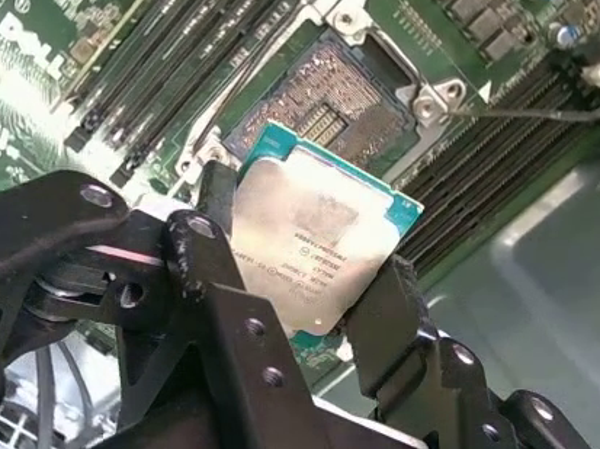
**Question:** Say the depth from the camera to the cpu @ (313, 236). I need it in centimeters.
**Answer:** 14.2cm

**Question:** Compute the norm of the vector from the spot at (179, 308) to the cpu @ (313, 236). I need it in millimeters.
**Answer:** 55mm

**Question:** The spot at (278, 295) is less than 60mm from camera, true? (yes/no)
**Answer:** no

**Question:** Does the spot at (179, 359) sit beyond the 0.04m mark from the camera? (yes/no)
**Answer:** yes

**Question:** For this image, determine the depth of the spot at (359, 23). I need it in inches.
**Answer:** 8.5in

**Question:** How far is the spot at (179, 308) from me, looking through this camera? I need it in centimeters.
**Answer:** 9.4cm

